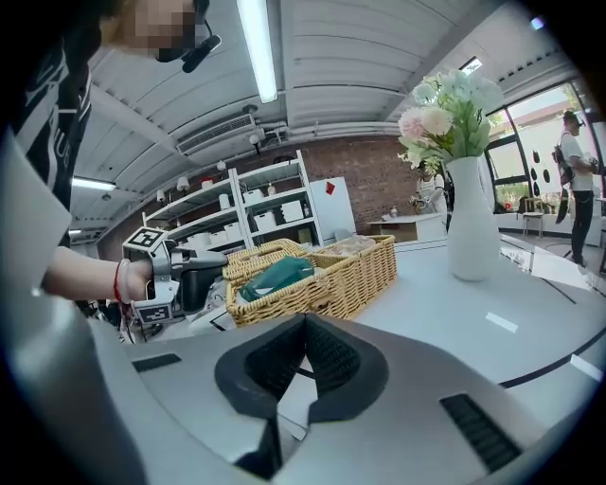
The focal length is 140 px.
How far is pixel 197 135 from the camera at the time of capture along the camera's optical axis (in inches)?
59.37

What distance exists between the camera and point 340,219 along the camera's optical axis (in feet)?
6.544

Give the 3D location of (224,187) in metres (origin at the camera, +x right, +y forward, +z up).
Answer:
(-1.228, 1.916, 0.857)

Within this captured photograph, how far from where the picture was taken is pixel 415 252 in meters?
0.375

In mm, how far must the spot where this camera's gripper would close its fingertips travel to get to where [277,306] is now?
38

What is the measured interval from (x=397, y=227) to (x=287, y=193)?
1.578 meters

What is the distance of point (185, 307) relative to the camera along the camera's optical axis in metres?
0.189

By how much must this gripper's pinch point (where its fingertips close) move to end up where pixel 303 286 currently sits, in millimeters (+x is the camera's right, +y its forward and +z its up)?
(4, 46, 6)

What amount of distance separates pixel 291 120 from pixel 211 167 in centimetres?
168.9

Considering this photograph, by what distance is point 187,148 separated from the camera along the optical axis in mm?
1598

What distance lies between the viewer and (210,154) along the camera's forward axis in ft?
6.445

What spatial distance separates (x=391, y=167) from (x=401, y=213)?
3.350ft

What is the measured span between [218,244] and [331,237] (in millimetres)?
1676

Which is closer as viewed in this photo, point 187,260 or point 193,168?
point 187,260

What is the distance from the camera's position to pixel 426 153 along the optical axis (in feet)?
0.635

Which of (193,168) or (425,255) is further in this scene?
(193,168)

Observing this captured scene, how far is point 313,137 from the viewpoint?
7.341 ft

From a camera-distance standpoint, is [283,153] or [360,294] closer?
[360,294]

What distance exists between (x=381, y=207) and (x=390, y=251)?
2.851m

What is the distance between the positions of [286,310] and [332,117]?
10.956ft

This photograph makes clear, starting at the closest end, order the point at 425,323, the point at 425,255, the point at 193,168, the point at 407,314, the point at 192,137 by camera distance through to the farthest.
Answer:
the point at 425,323 → the point at 407,314 → the point at 425,255 → the point at 192,137 → the point at 193,168

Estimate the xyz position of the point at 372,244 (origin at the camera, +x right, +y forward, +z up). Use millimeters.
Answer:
(119, 241, -2)

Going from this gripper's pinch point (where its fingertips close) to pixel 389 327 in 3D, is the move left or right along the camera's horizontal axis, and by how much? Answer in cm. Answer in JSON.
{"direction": "right", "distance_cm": 12.1}

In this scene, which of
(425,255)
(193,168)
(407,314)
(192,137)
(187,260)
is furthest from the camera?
(193,168)

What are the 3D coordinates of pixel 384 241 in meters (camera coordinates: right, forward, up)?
(0.145, 0.243, 0.004)

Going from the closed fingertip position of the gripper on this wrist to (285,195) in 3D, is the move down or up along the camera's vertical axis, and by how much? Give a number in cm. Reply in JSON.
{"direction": "up", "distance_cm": 71.3}

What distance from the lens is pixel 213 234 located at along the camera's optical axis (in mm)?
1899
